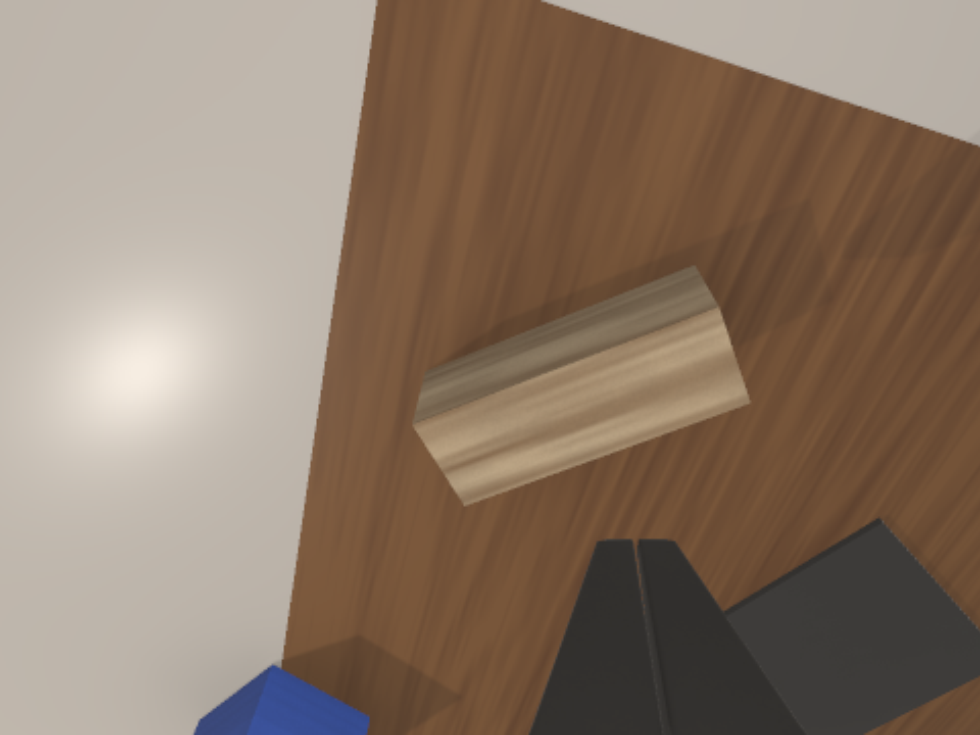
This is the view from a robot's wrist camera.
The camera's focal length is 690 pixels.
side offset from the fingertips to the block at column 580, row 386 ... Left: 0.9 centimetres.
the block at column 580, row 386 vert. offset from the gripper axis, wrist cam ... Up: 1.6 centimetres.
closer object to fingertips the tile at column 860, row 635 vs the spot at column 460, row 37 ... The spot at column 460, row 37.
